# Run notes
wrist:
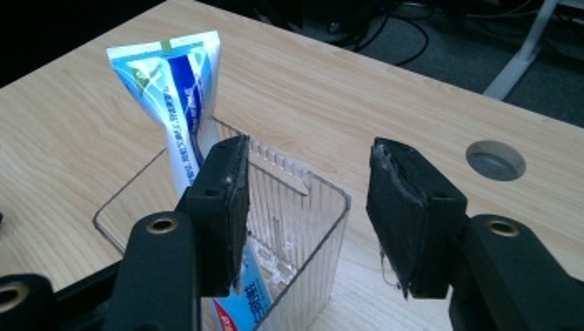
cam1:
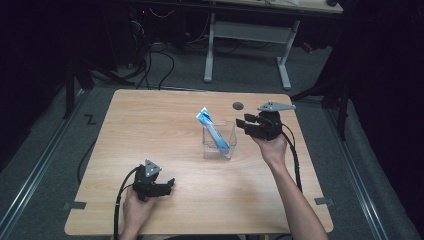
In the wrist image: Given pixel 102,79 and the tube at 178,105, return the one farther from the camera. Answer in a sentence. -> Comparing pixel 102,79 with the tube at 178,105, the object at greater depth is pixel 102,79.
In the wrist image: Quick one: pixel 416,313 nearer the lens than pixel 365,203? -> Yes
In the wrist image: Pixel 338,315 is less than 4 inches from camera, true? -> No
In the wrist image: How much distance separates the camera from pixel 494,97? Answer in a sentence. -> The distance between the lens and pixel 494,97 is 50.8 inches.
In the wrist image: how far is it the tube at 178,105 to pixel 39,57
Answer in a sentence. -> The tube at 178,105 and pixel 39,57 are 27.7 inches apart.
